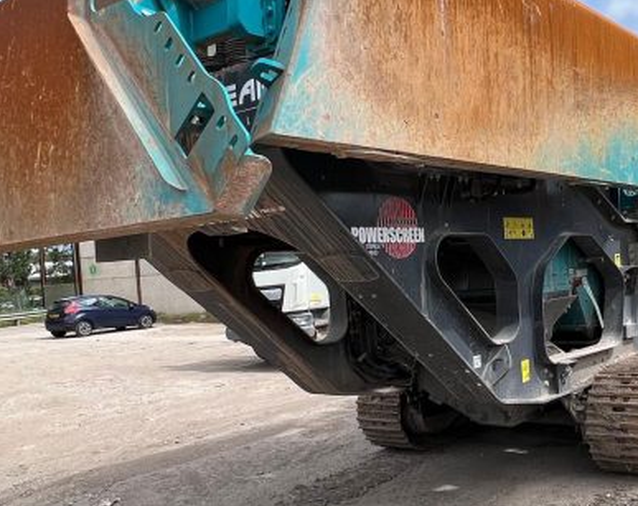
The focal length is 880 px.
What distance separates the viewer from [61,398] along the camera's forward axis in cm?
1170

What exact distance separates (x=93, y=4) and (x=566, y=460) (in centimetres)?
432

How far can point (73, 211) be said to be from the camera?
11.1 ft

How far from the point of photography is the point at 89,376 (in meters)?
14.0

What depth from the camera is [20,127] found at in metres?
3.62

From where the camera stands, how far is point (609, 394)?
207 inches

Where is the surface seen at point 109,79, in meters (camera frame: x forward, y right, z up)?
(3.23, -0.76, 0.63)

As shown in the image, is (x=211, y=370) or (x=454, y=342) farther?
(x=211, y=370)

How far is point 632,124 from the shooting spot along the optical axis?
17.0 feet

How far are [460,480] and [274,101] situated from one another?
3.56 m

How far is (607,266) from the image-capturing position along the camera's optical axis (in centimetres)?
592

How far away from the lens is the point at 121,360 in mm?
16672

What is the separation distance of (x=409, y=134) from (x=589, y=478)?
3076mm

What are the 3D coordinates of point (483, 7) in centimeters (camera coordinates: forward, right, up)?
(385, 74, 110)

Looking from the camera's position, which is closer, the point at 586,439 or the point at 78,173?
the point at 78,173

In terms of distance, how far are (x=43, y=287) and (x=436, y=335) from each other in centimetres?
4088

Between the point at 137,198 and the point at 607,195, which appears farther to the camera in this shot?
the point at 607,195

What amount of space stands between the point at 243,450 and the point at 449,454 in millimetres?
1740

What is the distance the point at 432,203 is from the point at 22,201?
1.93m

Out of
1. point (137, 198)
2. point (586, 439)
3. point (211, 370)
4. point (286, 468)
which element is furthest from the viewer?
point (211, 370)

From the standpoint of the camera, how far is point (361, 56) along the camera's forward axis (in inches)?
129

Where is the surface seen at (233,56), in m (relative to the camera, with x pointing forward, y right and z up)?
(3.54, -0.35, 0.79)

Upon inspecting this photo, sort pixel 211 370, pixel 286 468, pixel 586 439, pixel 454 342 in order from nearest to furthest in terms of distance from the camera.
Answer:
pixel 454 342 < pixel 586 439 < pixel 286 468 < pixel 211 370
